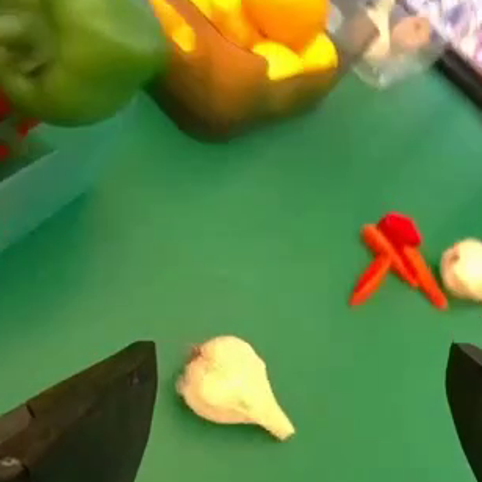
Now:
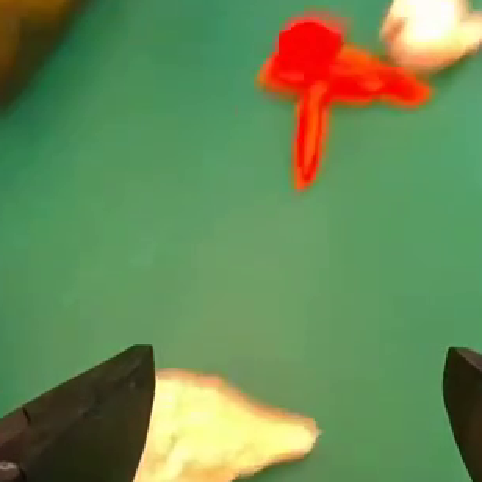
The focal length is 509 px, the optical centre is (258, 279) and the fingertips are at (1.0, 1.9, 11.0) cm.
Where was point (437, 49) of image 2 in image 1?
[470, 286]
